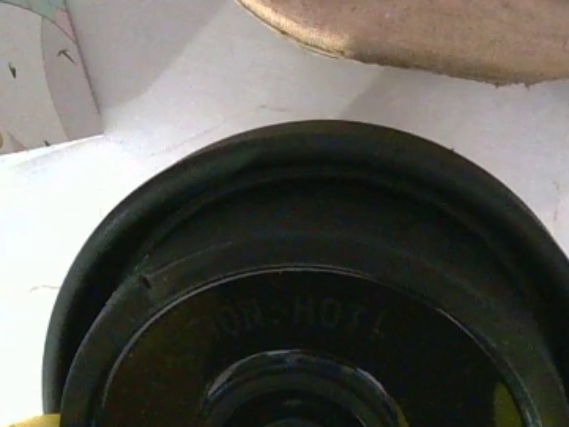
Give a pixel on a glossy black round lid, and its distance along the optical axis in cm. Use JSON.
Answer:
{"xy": [325, 377], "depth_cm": 7.8}

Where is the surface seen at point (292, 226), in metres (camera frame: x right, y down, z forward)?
(0.001, 0.002, 0.078)

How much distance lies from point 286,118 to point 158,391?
124 mm

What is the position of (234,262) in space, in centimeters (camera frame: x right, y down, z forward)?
(-0.6, 0.6, 7.7)

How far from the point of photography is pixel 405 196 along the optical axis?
0.091m

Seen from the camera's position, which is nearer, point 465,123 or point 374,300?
point 374,300

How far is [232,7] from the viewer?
18.9 centimetres

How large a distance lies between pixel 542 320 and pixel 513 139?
10.6 cm

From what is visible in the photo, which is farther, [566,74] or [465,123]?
[465,123]

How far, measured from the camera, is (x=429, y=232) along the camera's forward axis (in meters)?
0.085

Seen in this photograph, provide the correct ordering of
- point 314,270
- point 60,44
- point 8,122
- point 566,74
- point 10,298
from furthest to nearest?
point 10,298
point 60,44
point 8,122
point 566,74
point 314,270

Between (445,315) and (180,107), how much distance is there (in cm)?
13.9

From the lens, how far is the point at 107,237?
94 mm

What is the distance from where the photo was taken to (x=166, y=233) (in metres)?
0.092

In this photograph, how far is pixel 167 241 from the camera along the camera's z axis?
0.088 meters

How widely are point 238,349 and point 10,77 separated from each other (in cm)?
10.6

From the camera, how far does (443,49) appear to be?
0.107 metres

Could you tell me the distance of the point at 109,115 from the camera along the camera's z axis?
7.83 inches
